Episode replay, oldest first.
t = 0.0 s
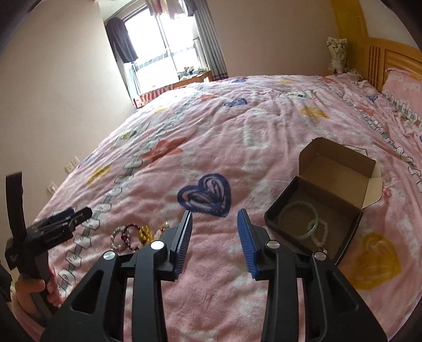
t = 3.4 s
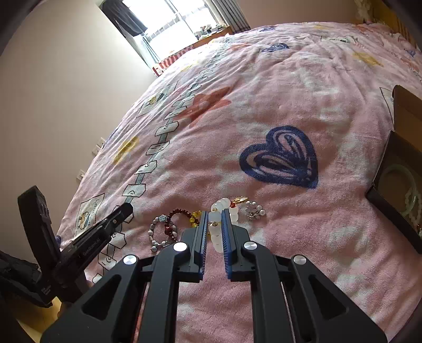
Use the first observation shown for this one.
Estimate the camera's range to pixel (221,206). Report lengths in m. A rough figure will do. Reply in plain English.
Relative to the camera, pixel (221,206) sits at a depth of 0.32m.
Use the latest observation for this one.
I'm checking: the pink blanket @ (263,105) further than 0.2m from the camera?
yes
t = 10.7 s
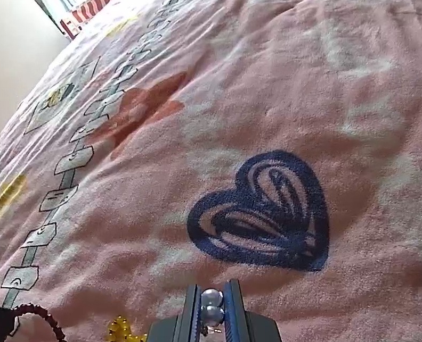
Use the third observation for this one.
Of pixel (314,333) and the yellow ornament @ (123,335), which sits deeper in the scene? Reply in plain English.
Measured from the camera, the farther of pixel (314,333) and the yellow ornament @ (123,335) is the yellow ornament @ (123,335).
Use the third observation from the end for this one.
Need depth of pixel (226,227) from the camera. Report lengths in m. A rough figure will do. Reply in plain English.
Along the camera's viewing axis, pixel (226,227) is 0.28m out.
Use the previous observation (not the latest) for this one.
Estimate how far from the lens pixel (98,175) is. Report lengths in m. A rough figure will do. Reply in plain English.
The distance from the camera to pixel (98,175) is 0.50m.
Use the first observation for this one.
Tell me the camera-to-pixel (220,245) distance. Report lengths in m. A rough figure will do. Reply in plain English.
In camera coordinates, pixel (220,245) has a depth of 0.26m.
